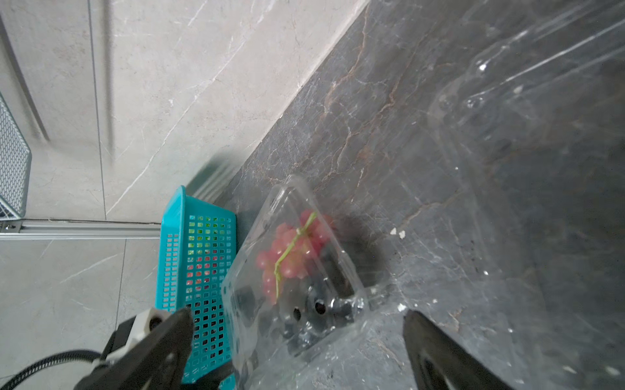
Is the teal basket @ column 198, row 228 located at the right of the gripper, in this picture? True or false? False
Distance of the teal basket @ column 198, row 228 from the lens? No need to be exact. Tell me briefly. Roughly 36 centimeters from the viewpoint.
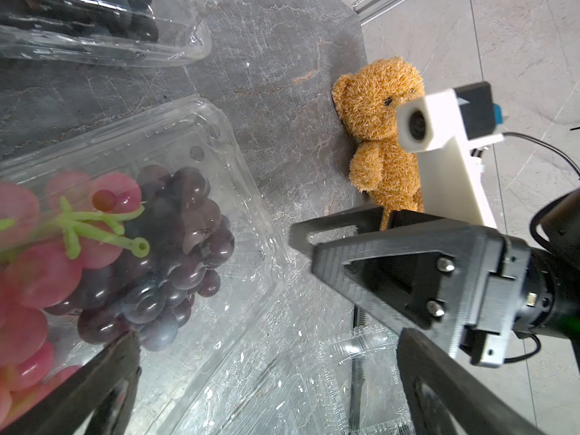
Is the teddy bear @ column 367, row 93 located at the right of the gripper, in this picture? True or false? True
Distance of the teddy bear @ column 367, row 93 from the lens? No need to be exact. Tell me briefly. Roughly 38 centimeters from the viewpoint.
